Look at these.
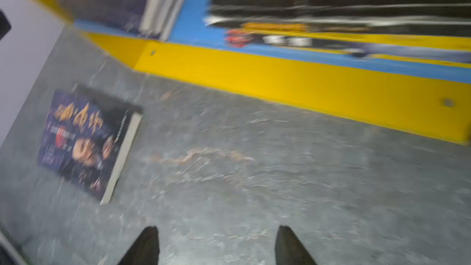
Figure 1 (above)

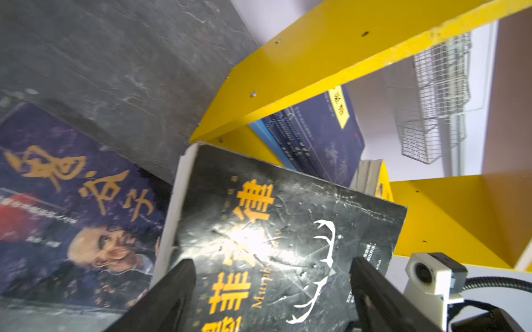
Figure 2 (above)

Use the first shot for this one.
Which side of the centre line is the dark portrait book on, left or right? left
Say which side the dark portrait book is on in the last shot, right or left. left
